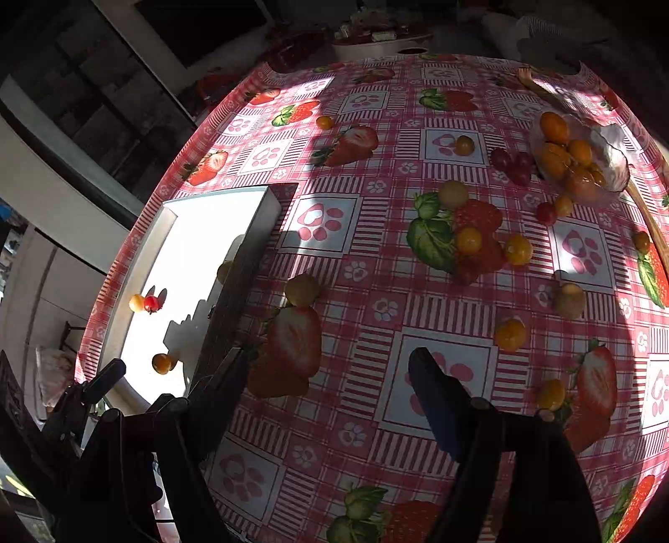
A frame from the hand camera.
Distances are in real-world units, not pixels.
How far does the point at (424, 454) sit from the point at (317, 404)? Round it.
Roughly 3 inches.
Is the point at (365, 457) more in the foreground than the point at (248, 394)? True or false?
true
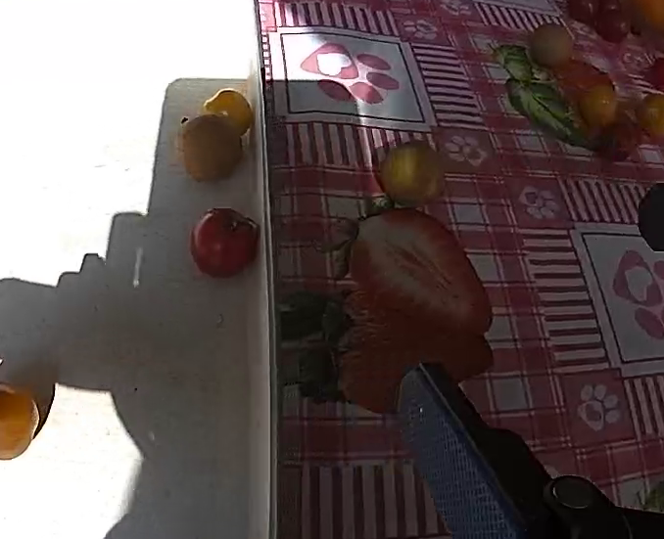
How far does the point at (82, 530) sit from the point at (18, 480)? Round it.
Roughly 1 inch.
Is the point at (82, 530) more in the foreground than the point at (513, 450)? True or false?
false
